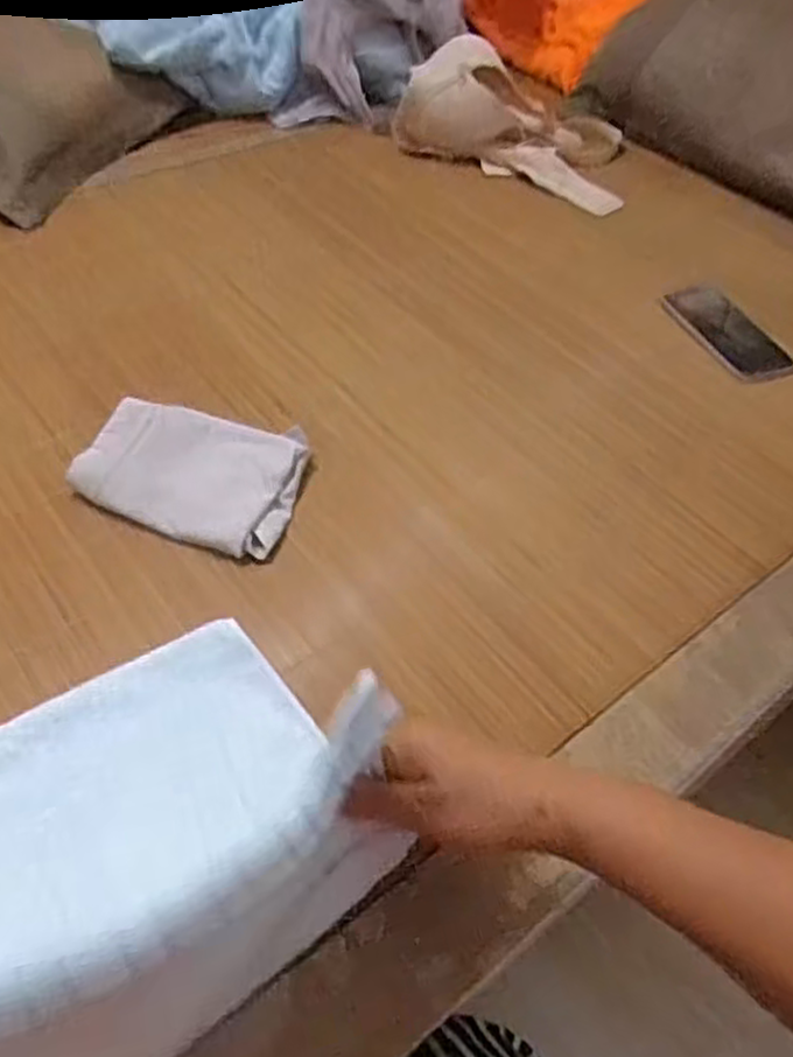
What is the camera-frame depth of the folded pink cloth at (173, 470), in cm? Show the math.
Edge pixels: (70, 462), (286, 529)
Physical size parallel to the image plane ≈ 17.3 cm
Size in pixels = sqrt((286 - 70)^2 + (529 - 462)^2) = 226 px
Focal length ≈ 850 px
Distance = focal length * physical size / size in pixels = 850 * 17.3 / 226 = 65.1 cm
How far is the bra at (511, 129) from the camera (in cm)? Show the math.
Edge pixels: (392, 125), (623, 203)
Physical size parallel to the image plane ≈ 30.8 cm
Size in pixels = sqrt((623 - 392)^2 + (203 - 125)^2) = 244 px
Distance = focal length * physical size / size in pixels = 850 * 30.8 / 244 = 107.3 cm
